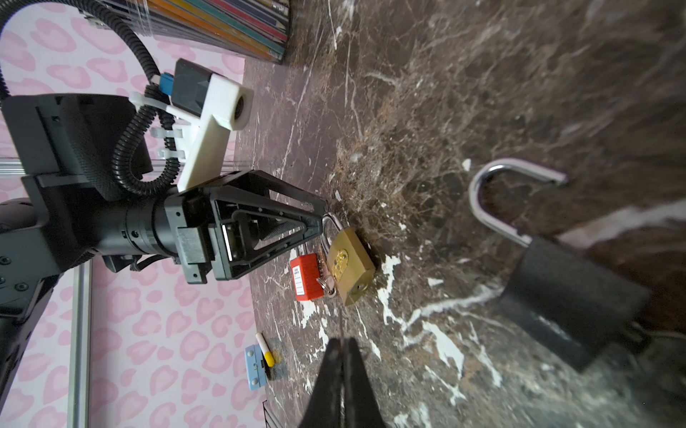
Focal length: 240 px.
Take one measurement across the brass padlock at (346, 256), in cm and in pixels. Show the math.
Real size ~ 7.8 cm
Opposite edges: (329, 213), (362, 294)
Size in the image = sqrt((362 - 329)**2 + (294 - 213)**2) = 87 px
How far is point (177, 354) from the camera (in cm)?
66.7
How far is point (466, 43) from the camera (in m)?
0.106
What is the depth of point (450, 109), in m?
0.115
